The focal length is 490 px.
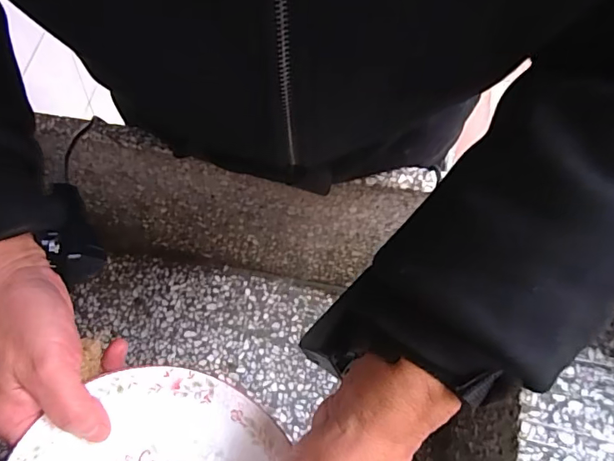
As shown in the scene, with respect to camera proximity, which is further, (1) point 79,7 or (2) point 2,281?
(1) point 79,7

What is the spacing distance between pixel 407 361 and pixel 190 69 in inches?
10.85

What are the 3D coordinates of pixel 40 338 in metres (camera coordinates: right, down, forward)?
(-0.139, 0.055, 0.228)

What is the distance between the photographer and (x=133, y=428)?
26.7 centimetres

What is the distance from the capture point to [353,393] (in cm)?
25.0

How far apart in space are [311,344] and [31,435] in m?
0.170

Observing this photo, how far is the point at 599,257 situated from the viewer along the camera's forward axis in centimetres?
21.8

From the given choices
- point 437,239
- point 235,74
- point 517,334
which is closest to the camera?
point 517,334

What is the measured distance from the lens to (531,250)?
0.220m

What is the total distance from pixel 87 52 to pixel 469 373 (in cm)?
33.0

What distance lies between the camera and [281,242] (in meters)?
0.589

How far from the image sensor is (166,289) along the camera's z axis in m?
0.627

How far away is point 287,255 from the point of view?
0.610 m

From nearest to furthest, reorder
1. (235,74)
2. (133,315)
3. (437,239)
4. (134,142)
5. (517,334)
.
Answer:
(517,334) < (437,239) < (235,74) < (134,142) < (133,315)

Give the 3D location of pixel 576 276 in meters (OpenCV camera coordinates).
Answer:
(0.103, 0.020, 0.217)

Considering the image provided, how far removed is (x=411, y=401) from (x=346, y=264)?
38.4 centimetres

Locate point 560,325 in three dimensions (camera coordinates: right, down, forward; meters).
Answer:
(0.100, 0.041, 0.220)

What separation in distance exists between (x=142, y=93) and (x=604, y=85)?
293mm

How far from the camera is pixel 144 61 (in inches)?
14.64

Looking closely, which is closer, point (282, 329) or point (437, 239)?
point (437, 239)

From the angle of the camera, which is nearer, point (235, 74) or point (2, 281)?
point (2, 281)

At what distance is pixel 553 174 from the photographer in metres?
0.225
